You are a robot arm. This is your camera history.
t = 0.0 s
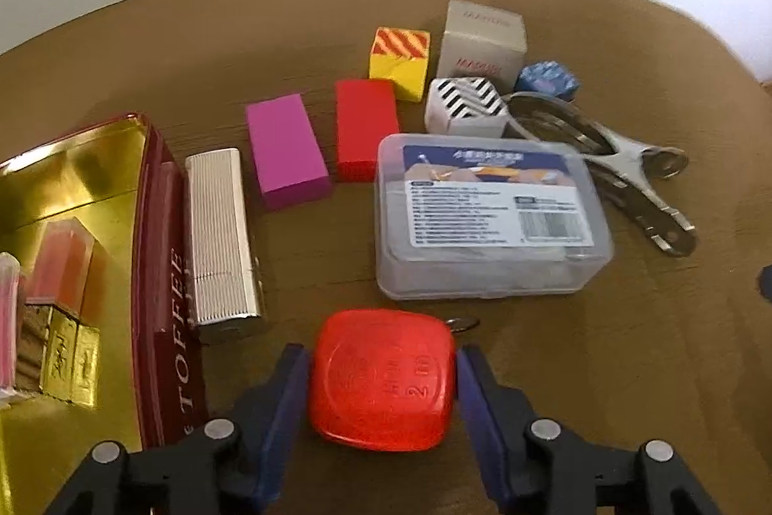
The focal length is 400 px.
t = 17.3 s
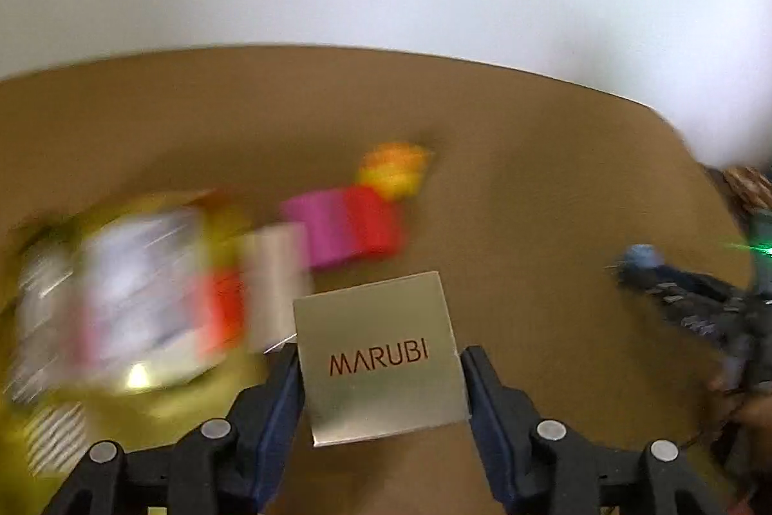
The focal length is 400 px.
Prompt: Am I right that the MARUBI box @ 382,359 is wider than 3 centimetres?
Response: Yes

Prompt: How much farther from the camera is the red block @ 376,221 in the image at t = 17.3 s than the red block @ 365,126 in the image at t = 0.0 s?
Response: 11.0 centimetres

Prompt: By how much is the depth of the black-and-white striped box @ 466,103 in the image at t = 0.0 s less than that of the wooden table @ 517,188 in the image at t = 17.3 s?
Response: 17.9 centimetres

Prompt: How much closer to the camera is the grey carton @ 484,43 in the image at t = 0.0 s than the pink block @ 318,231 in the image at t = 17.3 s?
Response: 9.3 centimetres

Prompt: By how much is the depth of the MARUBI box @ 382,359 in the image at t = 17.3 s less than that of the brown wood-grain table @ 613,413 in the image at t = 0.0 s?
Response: 2.5 centimetres

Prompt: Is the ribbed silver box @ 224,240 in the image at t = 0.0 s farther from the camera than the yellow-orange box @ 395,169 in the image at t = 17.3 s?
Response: No

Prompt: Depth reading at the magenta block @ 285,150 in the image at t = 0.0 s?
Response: 16.7 centimetres

